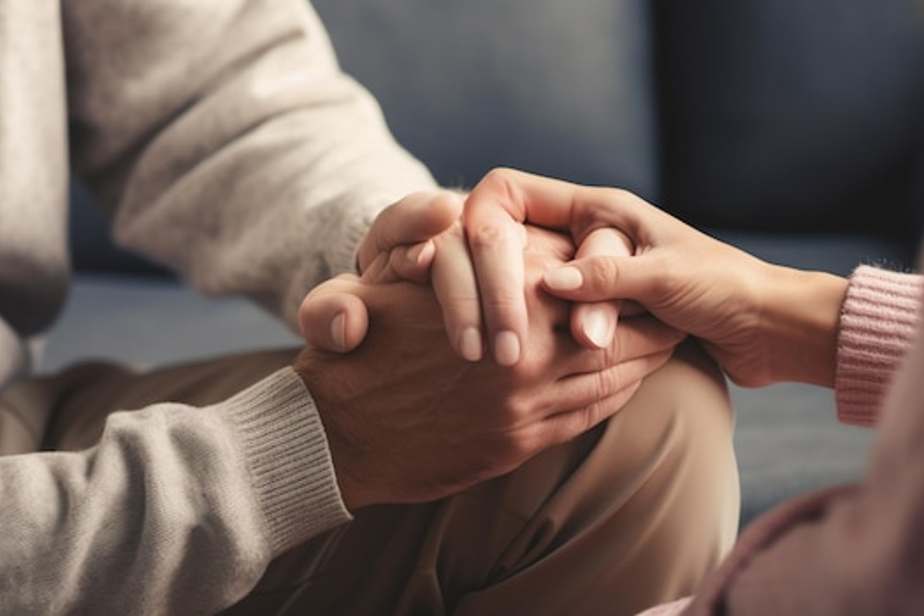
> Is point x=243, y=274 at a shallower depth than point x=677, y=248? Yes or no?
no
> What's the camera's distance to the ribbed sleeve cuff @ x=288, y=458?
93.9 centimeters
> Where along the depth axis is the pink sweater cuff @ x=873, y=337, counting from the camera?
99.4 centimeters
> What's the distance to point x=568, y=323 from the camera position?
96.7 centimeters
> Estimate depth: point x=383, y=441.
96.5 centimeters
